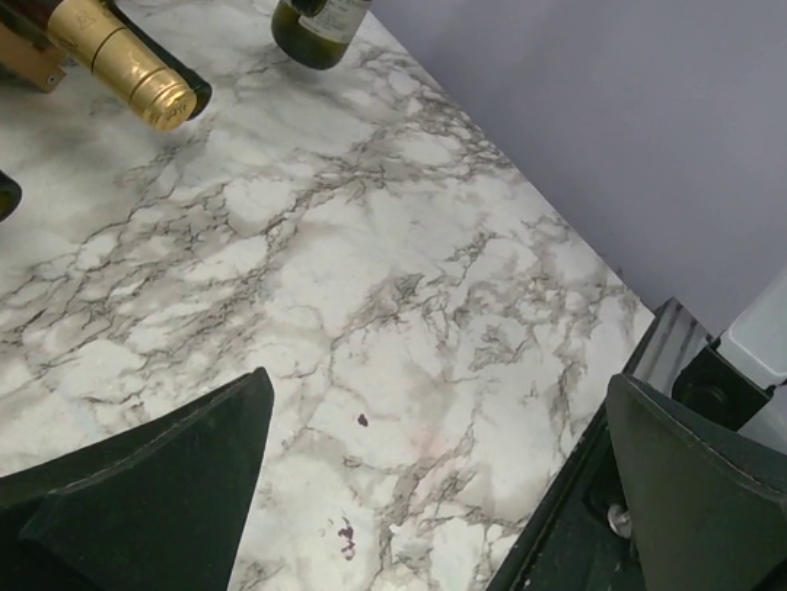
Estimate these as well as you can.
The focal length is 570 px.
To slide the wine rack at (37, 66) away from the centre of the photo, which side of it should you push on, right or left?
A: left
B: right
B
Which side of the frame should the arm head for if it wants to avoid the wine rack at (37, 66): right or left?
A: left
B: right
B
